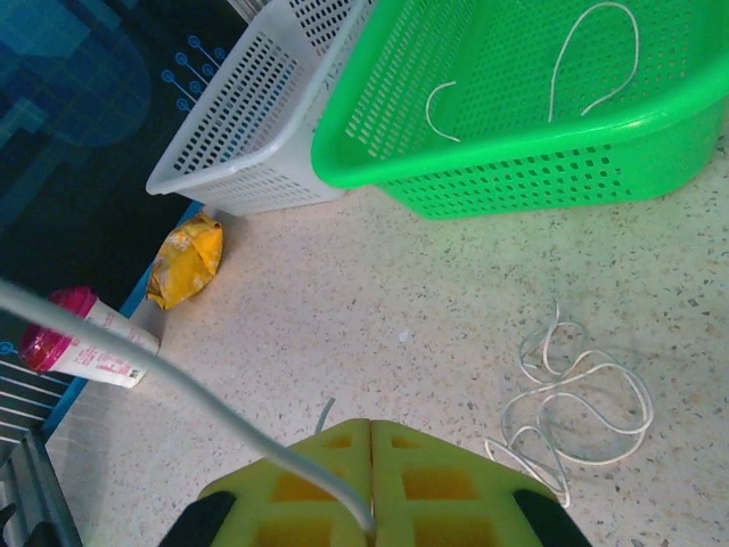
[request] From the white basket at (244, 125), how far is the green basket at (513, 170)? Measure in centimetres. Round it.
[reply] Roughly 44 centimetres
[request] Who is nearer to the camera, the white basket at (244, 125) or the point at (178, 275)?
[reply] The point at (178, 275)
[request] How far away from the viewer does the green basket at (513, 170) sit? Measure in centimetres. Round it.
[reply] Roughly 24 centimetres
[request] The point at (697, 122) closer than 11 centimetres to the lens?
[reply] Nope
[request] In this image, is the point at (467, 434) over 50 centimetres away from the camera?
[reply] Nope
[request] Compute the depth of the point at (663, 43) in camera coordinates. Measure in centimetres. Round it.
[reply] Roughly 30 centimetres
